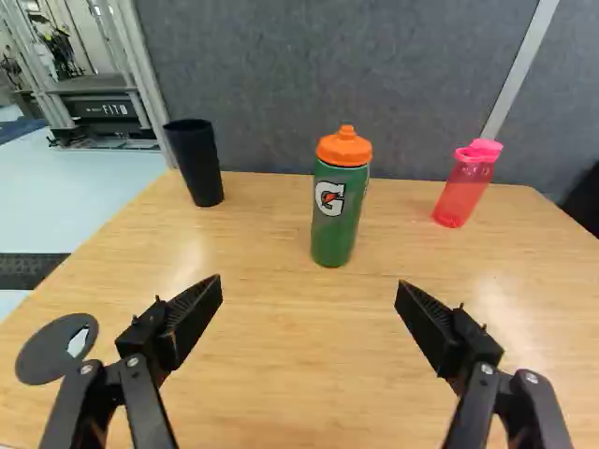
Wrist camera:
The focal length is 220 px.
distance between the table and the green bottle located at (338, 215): 19.4 cm
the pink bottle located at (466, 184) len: 17.3 cm
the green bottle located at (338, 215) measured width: 6.7 cm
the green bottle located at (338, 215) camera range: 30.3 cm
